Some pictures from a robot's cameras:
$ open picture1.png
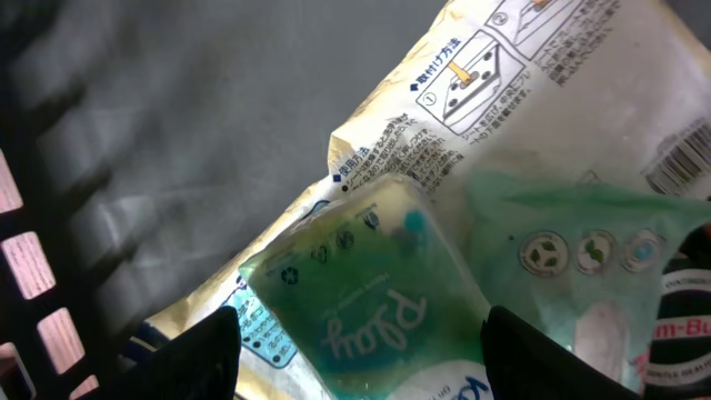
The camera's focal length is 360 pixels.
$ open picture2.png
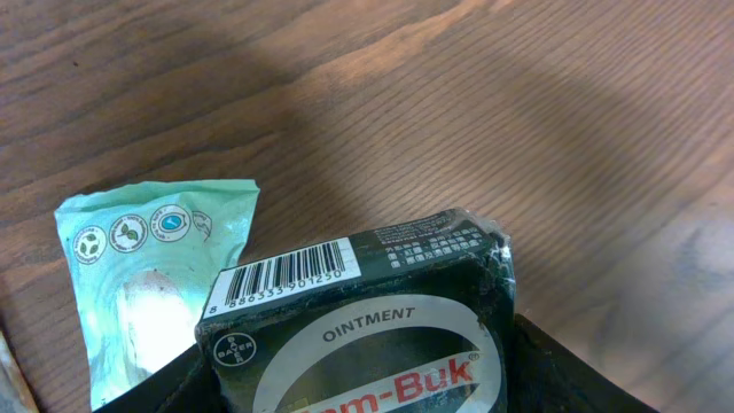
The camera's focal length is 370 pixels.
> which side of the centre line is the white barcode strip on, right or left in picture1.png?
right
